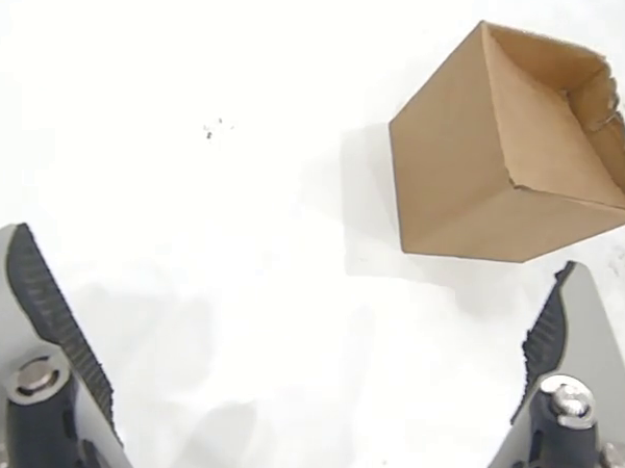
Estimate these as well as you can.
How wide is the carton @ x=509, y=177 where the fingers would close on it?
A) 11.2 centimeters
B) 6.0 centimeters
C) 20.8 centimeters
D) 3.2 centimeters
A
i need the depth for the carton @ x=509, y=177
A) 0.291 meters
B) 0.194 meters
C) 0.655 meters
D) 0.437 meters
B
